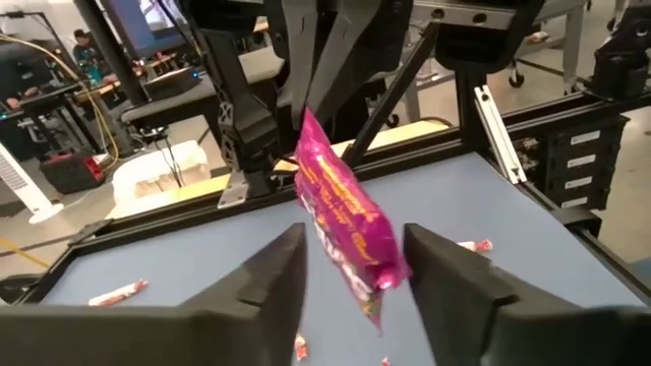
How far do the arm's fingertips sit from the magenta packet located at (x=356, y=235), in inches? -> Approx. 0.3in.
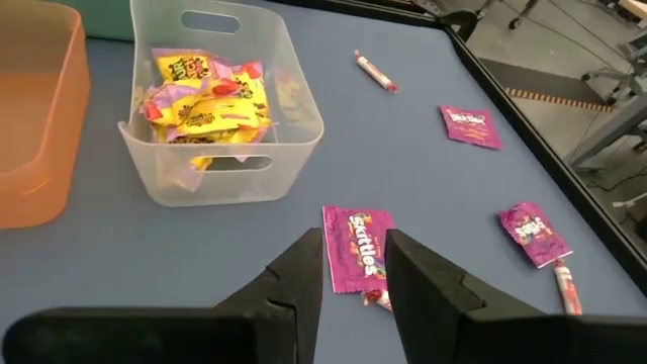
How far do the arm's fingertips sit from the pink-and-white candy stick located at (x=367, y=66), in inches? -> Approx. 16.5in.
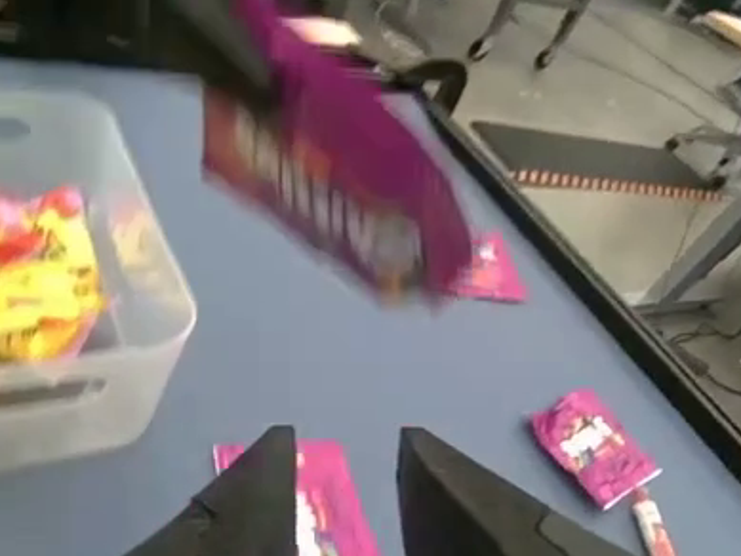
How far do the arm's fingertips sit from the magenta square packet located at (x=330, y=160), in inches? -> Approx. 2.6in.
